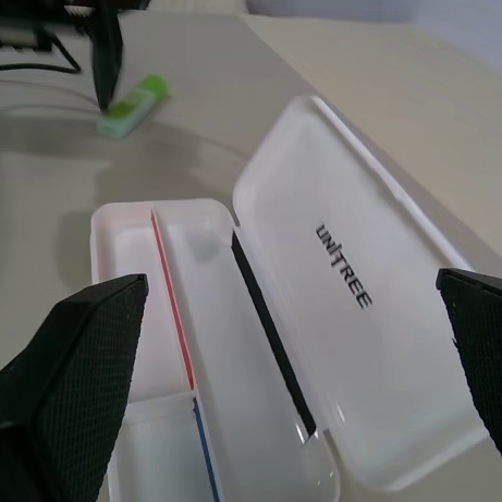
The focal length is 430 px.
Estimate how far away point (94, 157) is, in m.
0.323
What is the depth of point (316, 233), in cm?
23.2
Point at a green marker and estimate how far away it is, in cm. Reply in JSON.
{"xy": [126, 113], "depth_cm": 36.5}
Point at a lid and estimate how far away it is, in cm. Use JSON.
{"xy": [346, 255], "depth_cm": 21.6}
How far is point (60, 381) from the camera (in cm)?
6.0
